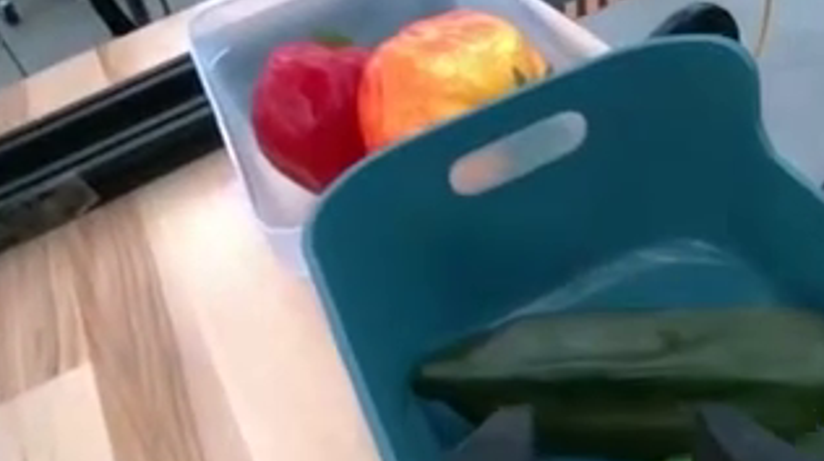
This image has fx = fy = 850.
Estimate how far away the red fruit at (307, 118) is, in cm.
33.2
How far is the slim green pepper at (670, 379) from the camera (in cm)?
24.4
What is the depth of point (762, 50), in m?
1.855
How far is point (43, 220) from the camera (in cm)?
40.1
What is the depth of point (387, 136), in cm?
29.2
